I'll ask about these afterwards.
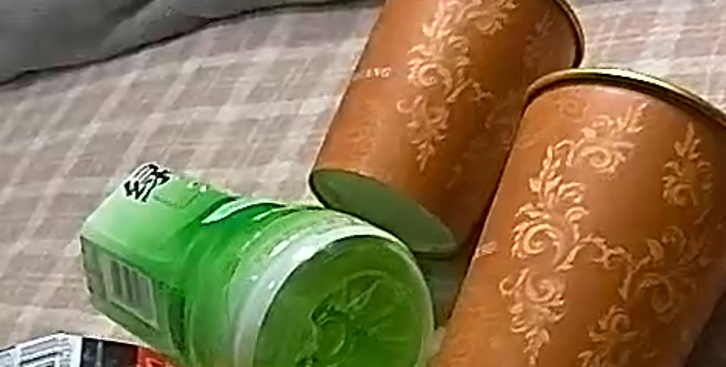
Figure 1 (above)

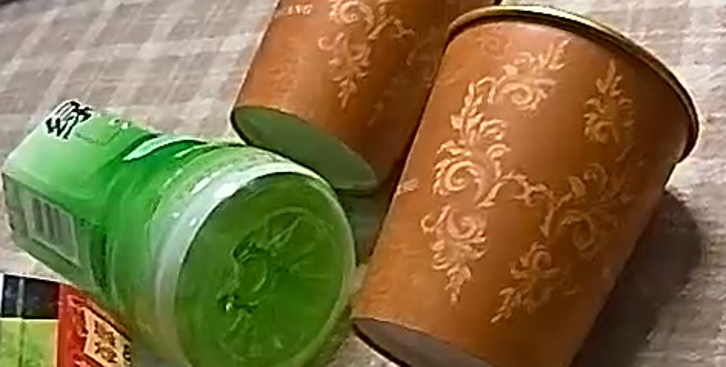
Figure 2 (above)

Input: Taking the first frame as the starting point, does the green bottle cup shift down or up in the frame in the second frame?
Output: up
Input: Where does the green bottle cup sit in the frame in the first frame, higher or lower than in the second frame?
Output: lower
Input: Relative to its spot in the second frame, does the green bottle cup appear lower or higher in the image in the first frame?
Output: lower
